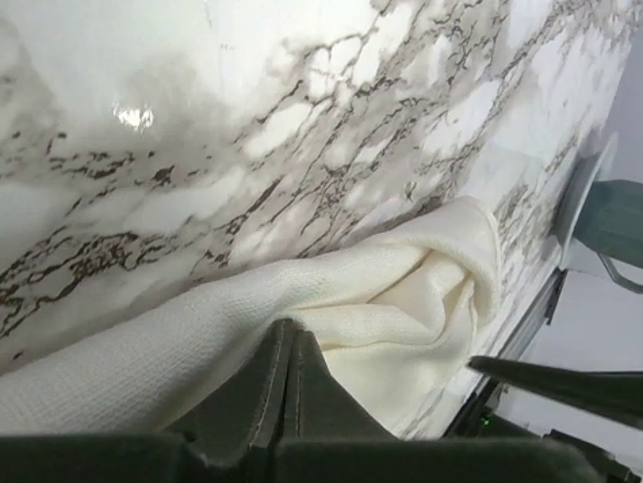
the napkin seen at (382, 290) depth from viewpoint (m): 0.181
camera range to the table seen at (153, 66) (m): 0.093
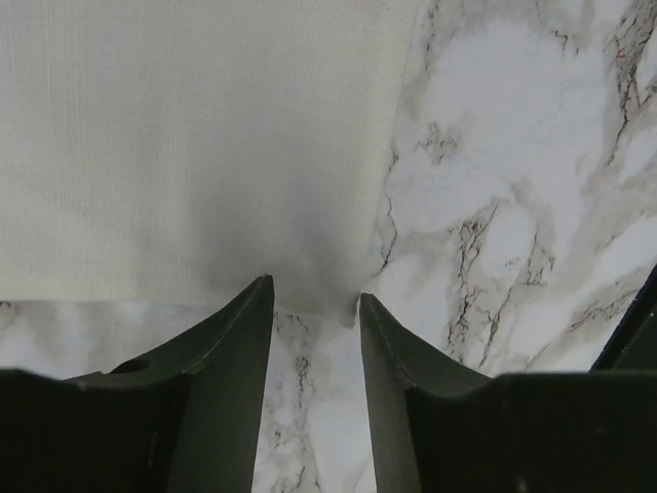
the napkin seen at (186, 154) depth from viewpoint (m): 0.133
camera range to the surface at (538, 48) (m): 0.142
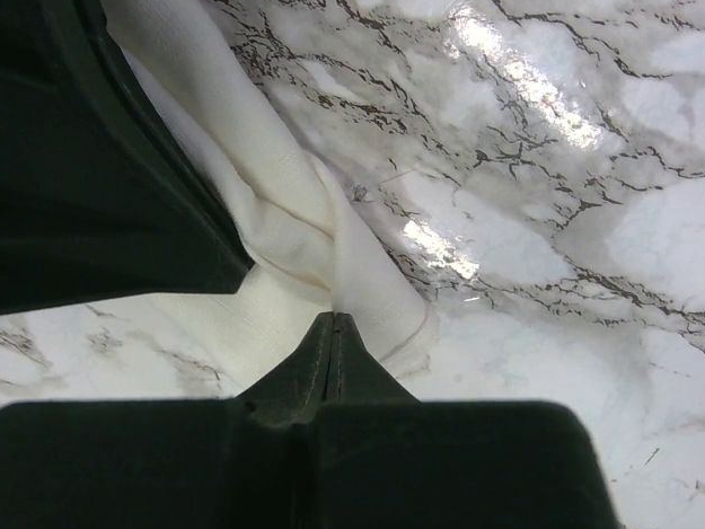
the napkin seen at (284, 218) depth from viewpoint (m): 0.147
camera range to the surface at (672, 309) (m): 0.174
